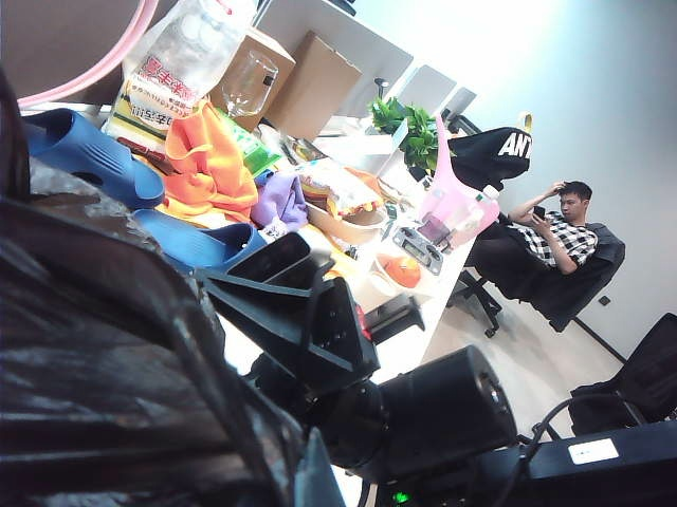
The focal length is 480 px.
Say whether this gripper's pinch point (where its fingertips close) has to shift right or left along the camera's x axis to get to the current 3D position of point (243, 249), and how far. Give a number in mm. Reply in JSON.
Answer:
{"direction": "left", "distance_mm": 132}

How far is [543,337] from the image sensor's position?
402.0 cm

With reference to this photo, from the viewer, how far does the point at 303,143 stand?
3.728 feet

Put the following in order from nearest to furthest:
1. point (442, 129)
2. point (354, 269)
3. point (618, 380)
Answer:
point (354, 269) → point (442, 129) → point (618, 380)

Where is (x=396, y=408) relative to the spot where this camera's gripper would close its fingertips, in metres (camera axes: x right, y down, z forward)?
(0.039, 0.057, 0.201)

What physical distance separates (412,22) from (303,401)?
4916 millimetres

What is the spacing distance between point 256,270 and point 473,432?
16.5cm

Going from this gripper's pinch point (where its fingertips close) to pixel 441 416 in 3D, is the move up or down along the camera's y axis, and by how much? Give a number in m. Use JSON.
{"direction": "down", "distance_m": 0.057}

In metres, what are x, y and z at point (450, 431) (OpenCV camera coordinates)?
(0.059, 0.102, 0.277)

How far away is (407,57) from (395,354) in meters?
1.479

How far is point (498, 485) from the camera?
11.40 inches

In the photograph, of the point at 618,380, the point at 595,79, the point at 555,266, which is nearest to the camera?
the point at 618,380

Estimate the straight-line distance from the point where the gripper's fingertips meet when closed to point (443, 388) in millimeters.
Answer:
207

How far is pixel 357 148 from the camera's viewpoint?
1308 millimetres

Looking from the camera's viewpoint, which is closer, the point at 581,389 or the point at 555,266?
the point at 581,389

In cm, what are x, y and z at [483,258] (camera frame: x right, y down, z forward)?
(92.5, 2.3, 325.9)

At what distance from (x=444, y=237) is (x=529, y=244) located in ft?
7.092

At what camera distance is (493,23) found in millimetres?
4416

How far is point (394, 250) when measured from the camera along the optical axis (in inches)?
42.60

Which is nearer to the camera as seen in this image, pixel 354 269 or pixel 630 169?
pixel 354 269

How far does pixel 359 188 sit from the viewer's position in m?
0.932

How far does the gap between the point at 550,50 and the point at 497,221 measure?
2026 millimetres

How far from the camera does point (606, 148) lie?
4390 mm

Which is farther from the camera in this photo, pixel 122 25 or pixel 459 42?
pixel 459 42

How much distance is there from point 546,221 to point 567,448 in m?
3.311

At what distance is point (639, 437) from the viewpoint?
11.74 inches

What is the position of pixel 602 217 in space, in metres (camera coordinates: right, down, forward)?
(2.386, -0.355, 4.520)
